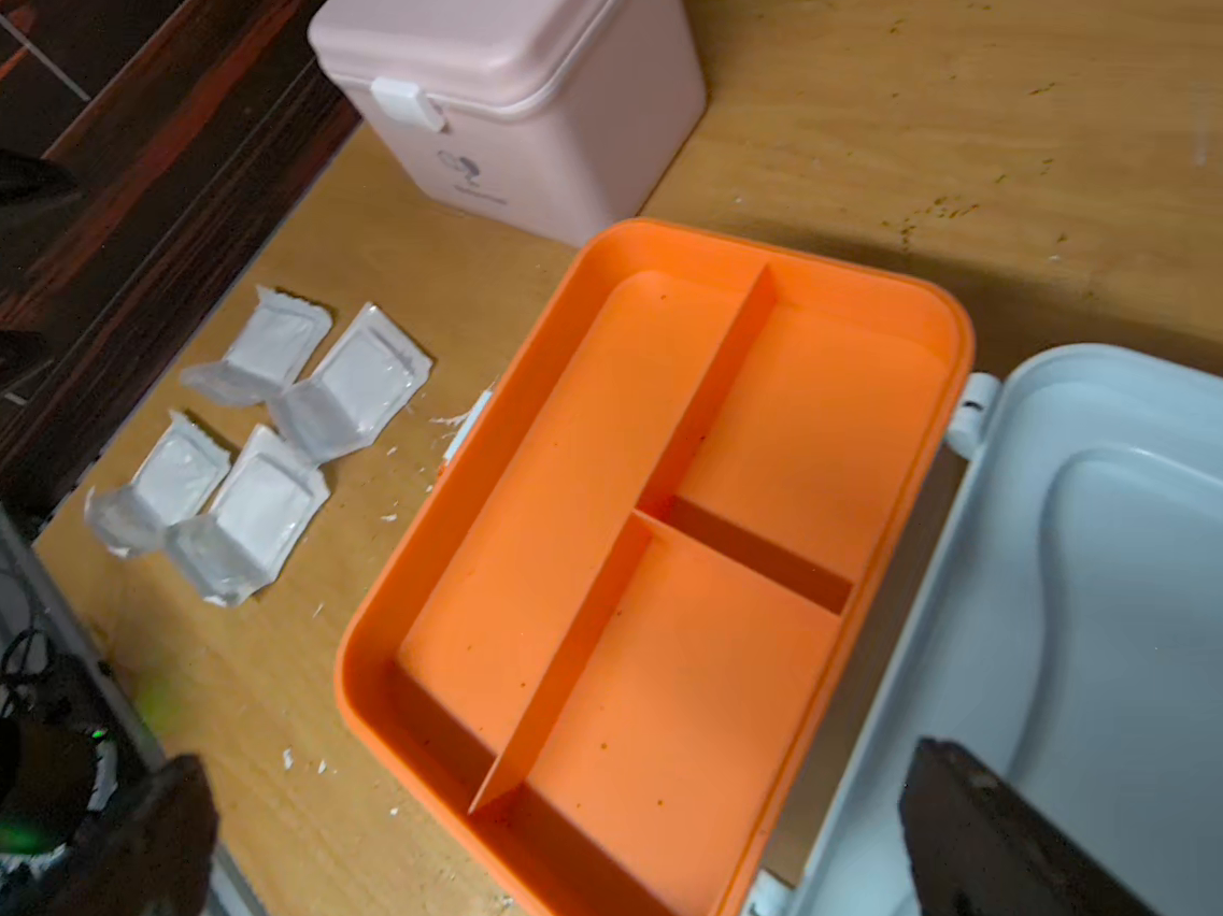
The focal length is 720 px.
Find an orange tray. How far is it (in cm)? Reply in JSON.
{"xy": [603, 630], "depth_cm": 25.4}
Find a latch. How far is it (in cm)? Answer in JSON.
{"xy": [969, 419], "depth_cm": 21.6}
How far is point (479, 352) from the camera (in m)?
0.50
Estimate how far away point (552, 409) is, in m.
0.31
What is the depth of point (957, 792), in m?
0.09
